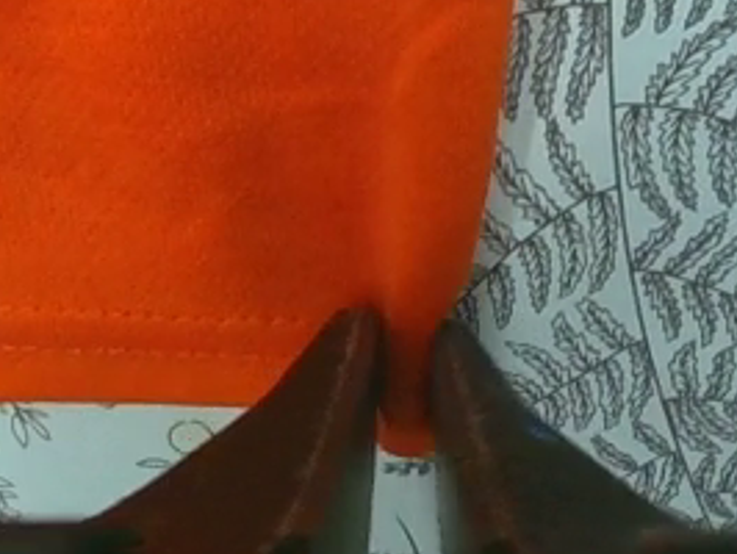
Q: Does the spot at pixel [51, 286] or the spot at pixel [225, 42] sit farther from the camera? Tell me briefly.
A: Farther: the spot at pixel [51, 286]
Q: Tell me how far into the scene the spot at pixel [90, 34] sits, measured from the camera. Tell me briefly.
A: 12.7 cm, roughly.
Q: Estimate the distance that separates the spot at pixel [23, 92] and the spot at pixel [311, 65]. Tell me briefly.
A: Looks like 3.6 cm.
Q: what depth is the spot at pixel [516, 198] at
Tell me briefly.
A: Approximately 13.9 cm.
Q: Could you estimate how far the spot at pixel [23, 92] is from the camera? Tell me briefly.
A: Estimated at 13.3 cm.
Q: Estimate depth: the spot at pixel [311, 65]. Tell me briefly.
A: 12.8 cm.
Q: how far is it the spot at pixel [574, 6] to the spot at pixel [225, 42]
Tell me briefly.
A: roughly 4.1 cm
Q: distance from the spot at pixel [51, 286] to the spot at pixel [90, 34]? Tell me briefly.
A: Roughly 3.9 cm in a straight line.
